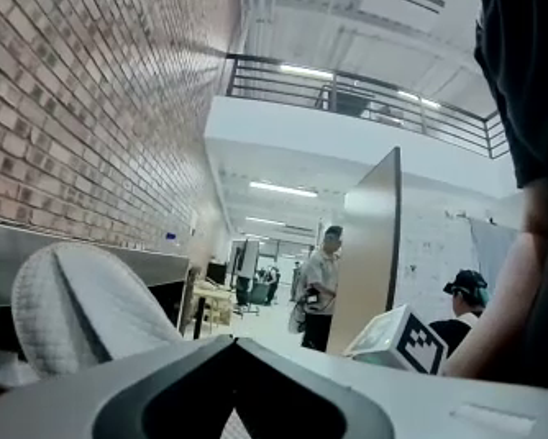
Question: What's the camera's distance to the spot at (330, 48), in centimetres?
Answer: The camera is 433.7 centimetres from the spot at (330, 48).

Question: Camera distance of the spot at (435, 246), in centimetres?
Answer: Estimated at 205.3 centimetres.

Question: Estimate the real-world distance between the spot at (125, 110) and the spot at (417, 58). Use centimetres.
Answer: It comes to 569.9 centimetres.

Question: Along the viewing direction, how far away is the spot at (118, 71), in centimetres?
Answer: About 89.2 centimetres from the camera.

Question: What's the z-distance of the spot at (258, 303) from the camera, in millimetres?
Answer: The spot at (258, 303) sits about 5199 millimetres away.

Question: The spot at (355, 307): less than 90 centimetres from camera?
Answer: No

